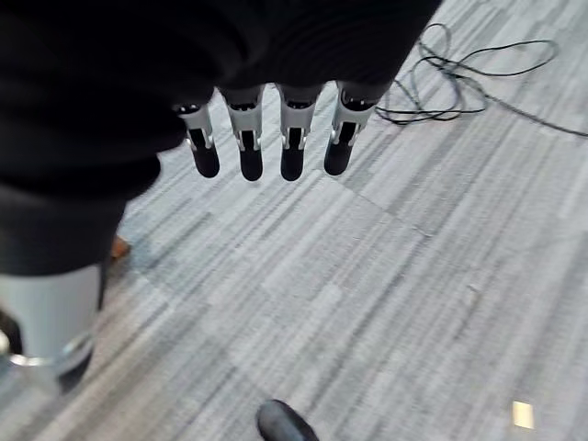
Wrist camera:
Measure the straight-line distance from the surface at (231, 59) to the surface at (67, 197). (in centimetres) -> 8.2 cm
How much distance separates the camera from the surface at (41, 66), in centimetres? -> 7.5 cm
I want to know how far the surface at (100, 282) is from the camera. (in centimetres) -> 16.1 cm
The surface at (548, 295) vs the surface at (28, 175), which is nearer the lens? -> the surface at (28, 175)
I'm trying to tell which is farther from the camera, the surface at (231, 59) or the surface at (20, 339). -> the surface at (20, 339)
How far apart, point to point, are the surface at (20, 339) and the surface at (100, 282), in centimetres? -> 5.4 cm
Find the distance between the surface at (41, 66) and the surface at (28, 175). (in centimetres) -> 3.8 cm
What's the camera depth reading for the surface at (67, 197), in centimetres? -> 10.7 cm
